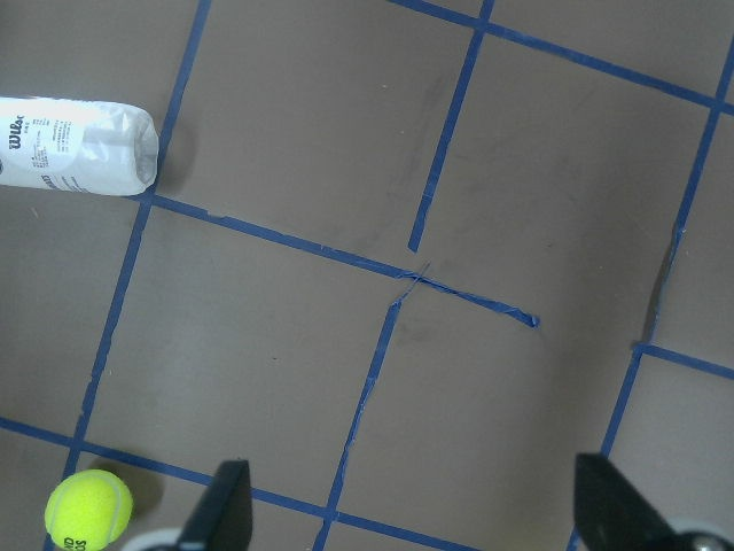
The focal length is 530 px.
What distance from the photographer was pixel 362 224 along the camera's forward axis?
1.604 ft

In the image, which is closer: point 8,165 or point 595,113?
point 8,165

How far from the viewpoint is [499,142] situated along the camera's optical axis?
1.605ft

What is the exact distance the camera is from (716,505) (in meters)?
0.521

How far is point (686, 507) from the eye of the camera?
0.520 m

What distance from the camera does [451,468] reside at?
508mm

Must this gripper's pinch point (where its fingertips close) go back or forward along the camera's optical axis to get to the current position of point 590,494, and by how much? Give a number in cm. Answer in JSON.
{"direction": "back", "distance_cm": 2.6}

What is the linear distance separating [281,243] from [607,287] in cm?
30.8

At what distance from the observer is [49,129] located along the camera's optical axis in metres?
0.403

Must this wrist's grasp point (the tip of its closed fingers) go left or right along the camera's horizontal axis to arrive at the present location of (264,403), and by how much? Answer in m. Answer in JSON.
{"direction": "left", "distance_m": 0.109}

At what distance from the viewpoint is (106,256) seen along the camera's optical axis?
0.482 m

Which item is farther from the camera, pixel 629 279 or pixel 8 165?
pixel 629 279

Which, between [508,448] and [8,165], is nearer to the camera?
[8,165]

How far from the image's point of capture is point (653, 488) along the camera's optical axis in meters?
0.517

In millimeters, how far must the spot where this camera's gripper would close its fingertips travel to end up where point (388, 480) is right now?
371

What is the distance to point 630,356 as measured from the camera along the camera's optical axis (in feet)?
1.664

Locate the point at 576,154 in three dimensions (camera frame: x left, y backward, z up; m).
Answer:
(-0.193, -0.493, 0.114)

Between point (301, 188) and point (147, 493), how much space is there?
318 mm

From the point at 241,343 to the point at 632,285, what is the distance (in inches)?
14.60

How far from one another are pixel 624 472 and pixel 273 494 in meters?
0.339

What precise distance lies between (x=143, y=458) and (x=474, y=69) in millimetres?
471

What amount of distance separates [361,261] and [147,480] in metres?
0.287

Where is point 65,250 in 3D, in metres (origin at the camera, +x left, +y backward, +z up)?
(0.274, -0.480, 0.024)

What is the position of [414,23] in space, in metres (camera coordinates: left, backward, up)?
(-0.042, -0.479, 0.229)

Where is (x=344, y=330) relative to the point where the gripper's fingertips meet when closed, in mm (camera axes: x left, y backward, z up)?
(34, -334, 9)
